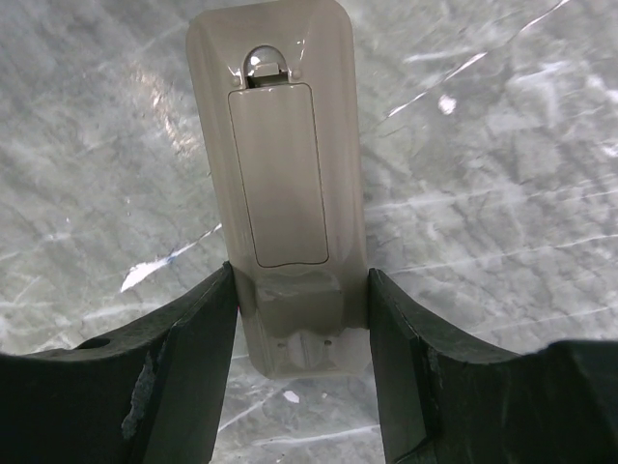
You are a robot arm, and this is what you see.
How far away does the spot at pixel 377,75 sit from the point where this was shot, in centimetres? about 13.9 centimetres
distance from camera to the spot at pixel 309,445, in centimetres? about 18.4 centimetres
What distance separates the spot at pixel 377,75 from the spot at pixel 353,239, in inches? about 2.5 inches
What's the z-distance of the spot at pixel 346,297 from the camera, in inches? about 4.3 inches
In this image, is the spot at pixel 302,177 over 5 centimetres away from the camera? yes
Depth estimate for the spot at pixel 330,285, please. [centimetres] about 12.8 centimetres
